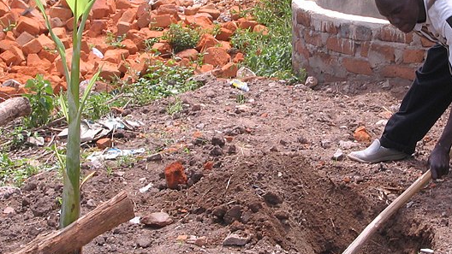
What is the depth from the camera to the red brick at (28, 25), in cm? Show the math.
Edges: (16, 24), (46, 29)
Real size across the line of sight ≈ 25.0 cm
Size in pixels = √((46 − 16)² + (29 − 24)²) = 30 px
Focal length ≈ 870 px
Depth = focal length × real size ÷ size in pixels = 870 × 25.0 ÷ 30 = 725.0 cm
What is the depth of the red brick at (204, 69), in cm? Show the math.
Edges: (196, 69), (214, 68)
Real size across the line of sight ≈ 13.7 cm
Size in pixels = √((214 − 196)² + (69 − 68)²) = 18 px
Depth = focal length × real size ÷ size in pixels = 870 × 13.7 ÷ 18 = 662.2 cm
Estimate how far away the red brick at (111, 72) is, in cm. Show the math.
Edges: (100, 73), (121, 73)
Real size across the line of sight ≈ 16.0 cm
Size in pixels = 121 − 100 = 21 px
Depth = focal length × real size ÷ size in pixels = 870 × 16.0 ÷ 21 = 662.9 cm
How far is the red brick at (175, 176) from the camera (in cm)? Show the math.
Edges: (170, 163), (178, 188)
Real size across the line of sight ≈ 12.9 cm
Size in pixels = √((178 − 170)² + (188 − 163)²) = 26 px
Depth = focal length × real size ÷ size in pixels = 870 × 12.9 ÷ 26 = 431.7 cm
